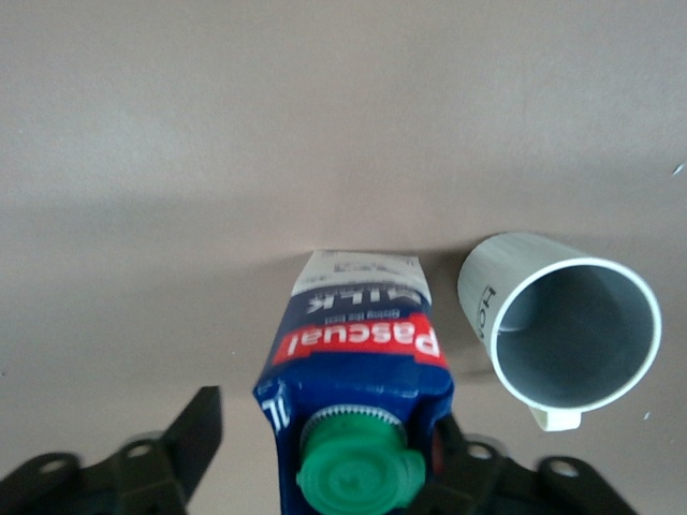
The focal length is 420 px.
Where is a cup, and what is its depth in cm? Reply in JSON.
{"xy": [566, 321], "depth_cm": 27.1}
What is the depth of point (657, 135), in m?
0.27
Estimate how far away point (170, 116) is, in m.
0.28
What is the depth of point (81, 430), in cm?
34.7
